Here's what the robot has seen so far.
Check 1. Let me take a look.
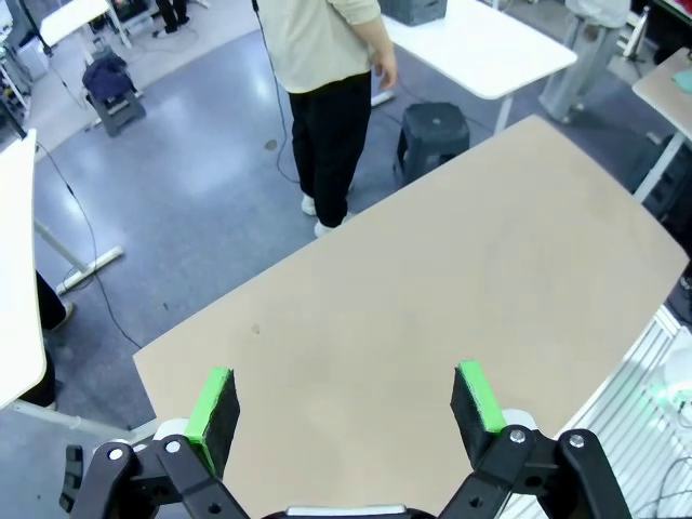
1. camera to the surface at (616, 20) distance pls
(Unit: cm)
Roughly 142.6 centimeters
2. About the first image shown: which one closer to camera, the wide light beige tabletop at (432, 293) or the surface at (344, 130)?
The wide light beige tabletop at (432, 293)
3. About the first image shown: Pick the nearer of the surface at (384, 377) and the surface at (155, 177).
The surface at (384, 377)
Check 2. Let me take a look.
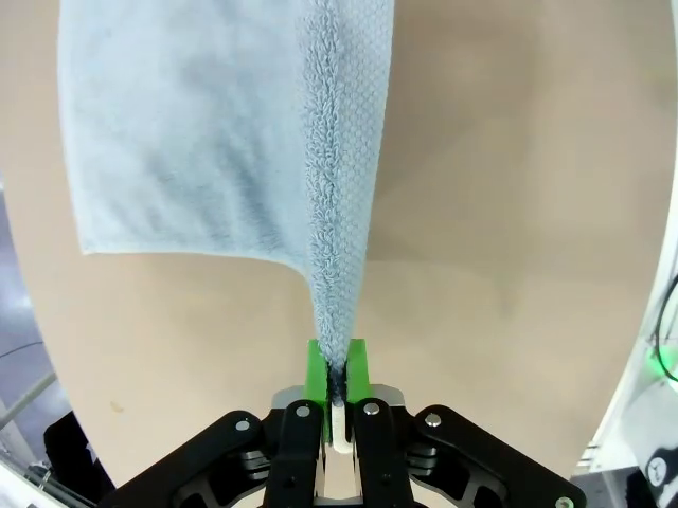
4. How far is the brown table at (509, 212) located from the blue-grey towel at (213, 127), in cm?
Roughly 19.7 centimeters
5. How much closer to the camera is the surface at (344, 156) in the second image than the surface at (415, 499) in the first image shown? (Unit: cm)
44.2 centimeters
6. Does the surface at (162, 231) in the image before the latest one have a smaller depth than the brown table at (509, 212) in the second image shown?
No
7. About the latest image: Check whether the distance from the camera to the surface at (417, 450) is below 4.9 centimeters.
No
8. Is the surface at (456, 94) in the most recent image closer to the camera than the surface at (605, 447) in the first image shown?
Yes
